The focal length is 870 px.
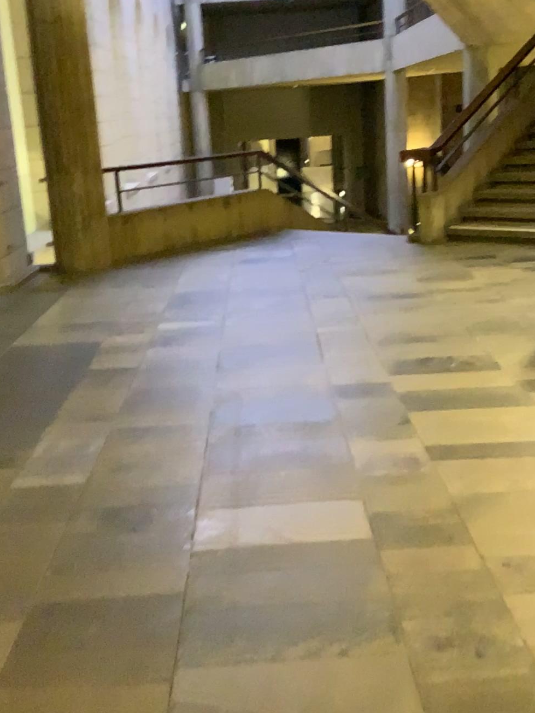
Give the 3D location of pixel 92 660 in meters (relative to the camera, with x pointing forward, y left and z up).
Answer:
(2.34, 0.46, -0.79)

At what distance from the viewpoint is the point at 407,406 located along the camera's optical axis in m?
4.06

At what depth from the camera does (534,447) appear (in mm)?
3528

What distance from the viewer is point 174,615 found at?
2.53 m

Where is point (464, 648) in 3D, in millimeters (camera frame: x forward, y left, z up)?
(2298, -506, -746)

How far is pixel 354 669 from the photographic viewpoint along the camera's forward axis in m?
2.25

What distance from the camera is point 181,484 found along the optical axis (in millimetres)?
3372

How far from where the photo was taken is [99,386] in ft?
15.0

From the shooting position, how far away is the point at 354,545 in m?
2.86

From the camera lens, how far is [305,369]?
466cm

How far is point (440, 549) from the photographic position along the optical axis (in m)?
2.79

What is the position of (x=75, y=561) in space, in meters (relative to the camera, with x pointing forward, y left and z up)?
(2.85, 0.61, -0.66)
